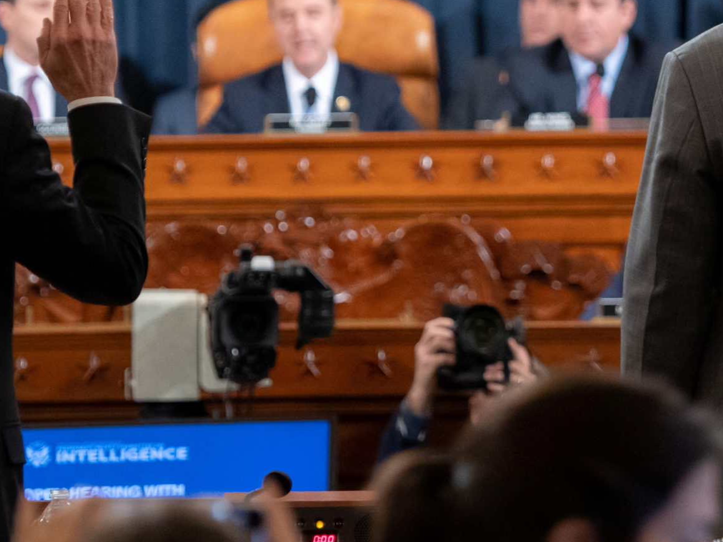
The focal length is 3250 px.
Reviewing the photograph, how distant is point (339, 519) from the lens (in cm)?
429

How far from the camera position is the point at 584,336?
6586 millimetres

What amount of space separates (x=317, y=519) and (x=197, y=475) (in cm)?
151

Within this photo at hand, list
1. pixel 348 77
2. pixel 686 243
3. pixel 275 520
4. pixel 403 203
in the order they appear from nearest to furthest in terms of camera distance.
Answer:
pixel 275 520
pixel 686 243
pixel 403 203
pixel 348 77

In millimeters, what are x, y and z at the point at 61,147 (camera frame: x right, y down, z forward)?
(-835, -346, 9055)

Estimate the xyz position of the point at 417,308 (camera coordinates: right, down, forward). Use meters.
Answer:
(0.13, 0.09, 7.63)

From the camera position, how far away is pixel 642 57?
12.3m

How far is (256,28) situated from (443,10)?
1.67 meters

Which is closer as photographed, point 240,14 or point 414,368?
point 414,368

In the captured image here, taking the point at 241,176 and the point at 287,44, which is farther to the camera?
the point at 287,44

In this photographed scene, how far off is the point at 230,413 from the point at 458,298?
5.04 ft

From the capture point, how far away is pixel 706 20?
588 inches

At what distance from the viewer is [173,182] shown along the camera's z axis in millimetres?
8911

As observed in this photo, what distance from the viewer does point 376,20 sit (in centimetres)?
1351

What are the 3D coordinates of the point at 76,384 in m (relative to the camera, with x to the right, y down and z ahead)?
(-0.57, 0.23, 6.54)

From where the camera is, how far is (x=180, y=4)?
15.4 metres

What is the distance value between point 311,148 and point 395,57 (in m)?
4.37

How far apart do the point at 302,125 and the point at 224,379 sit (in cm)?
362

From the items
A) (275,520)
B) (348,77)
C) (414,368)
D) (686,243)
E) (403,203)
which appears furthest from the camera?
(348,77)

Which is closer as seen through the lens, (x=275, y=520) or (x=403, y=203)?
(x=275, y=520)

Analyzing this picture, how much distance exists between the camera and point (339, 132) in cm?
912

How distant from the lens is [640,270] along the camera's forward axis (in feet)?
13.2

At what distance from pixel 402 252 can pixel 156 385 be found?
5.12 ft
